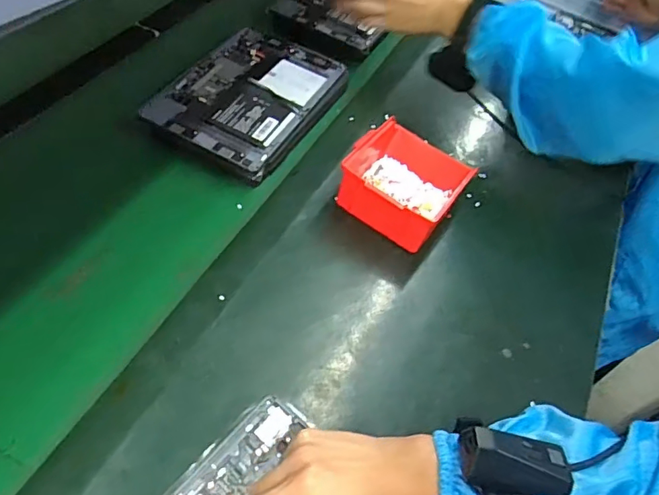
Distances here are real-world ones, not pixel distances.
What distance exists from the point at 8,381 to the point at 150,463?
0.474 feet

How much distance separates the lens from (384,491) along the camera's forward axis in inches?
13.51

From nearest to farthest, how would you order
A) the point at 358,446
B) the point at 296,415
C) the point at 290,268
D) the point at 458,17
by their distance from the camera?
the point at 358,446
the point at 296,415
the point at 290,268
the point at 458,17

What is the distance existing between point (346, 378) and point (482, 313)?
18.0cm

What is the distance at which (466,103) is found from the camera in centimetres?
75.5

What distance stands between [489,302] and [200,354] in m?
0.315

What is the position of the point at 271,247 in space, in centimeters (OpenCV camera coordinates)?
(-6.2, 0.0, 54.0)

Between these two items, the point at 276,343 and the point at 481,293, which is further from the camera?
the point at 481,293

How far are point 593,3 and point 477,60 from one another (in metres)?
0.501

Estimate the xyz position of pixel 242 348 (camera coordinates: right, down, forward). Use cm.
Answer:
(-8.0, 9.2, 46.2)

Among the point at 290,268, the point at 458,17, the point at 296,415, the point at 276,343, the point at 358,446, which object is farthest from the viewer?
the point at 458,17

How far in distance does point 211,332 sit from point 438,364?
221 mm

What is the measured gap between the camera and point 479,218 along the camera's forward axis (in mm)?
635

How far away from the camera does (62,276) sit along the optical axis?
0.504 meters

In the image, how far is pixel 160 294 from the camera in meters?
0.495

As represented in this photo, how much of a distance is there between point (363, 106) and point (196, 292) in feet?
1.278

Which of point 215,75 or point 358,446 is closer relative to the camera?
point 358,446

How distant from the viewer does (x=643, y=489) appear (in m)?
0.337

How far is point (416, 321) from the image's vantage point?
518mm

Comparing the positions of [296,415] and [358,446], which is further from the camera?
[296,415]

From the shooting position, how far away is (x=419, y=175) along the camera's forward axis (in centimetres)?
63.6

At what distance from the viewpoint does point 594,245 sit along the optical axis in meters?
0.641

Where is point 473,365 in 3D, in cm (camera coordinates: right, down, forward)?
(14.2, 11.7, 50.0)
